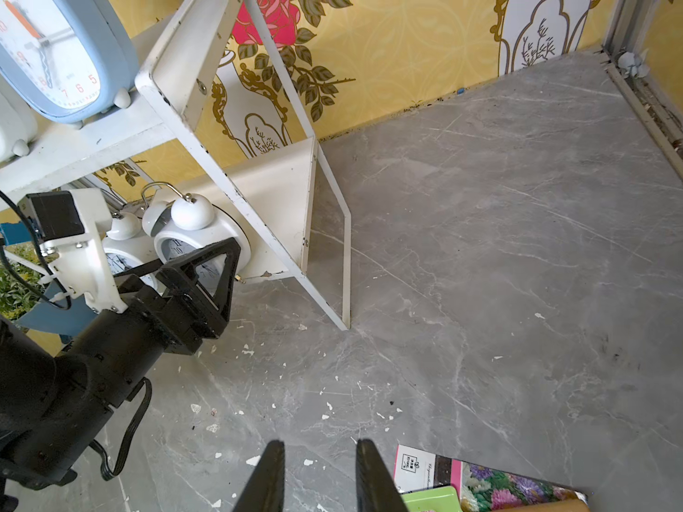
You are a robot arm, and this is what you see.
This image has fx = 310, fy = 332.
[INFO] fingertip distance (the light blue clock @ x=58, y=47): 11.2 inches
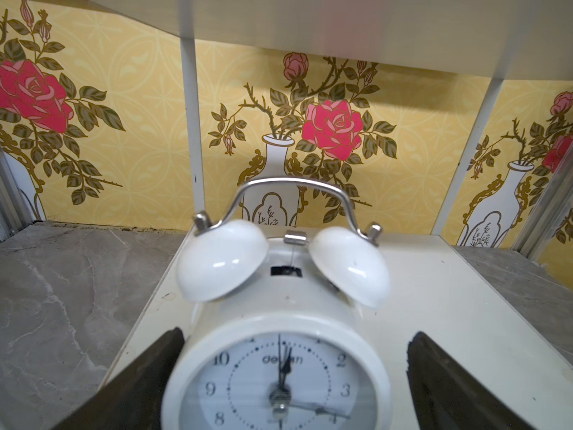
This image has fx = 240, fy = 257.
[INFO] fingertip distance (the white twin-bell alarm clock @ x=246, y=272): 1.5 inches
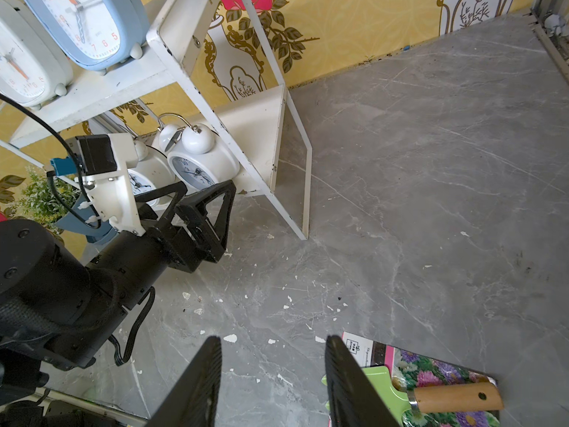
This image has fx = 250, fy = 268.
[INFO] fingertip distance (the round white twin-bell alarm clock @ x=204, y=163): 9.4 inches
